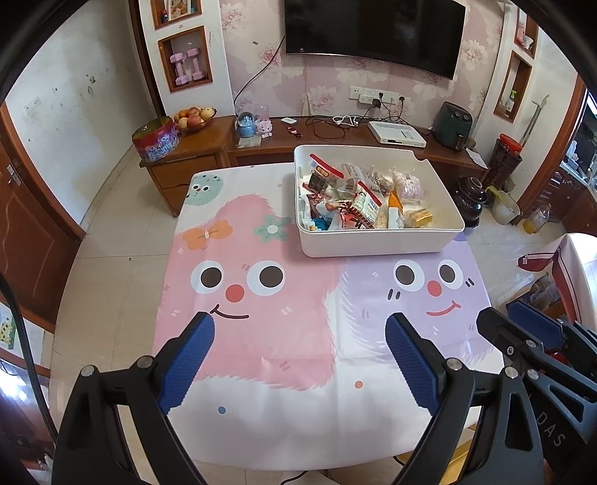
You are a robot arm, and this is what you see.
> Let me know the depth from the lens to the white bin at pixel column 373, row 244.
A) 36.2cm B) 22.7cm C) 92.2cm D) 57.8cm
A
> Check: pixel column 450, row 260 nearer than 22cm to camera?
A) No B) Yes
A
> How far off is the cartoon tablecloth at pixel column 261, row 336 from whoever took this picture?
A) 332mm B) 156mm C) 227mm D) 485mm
A
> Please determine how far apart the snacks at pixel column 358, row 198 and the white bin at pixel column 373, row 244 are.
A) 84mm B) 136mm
A
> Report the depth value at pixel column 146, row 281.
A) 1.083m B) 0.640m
A
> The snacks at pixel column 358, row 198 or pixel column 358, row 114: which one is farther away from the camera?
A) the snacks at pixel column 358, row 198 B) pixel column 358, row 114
B
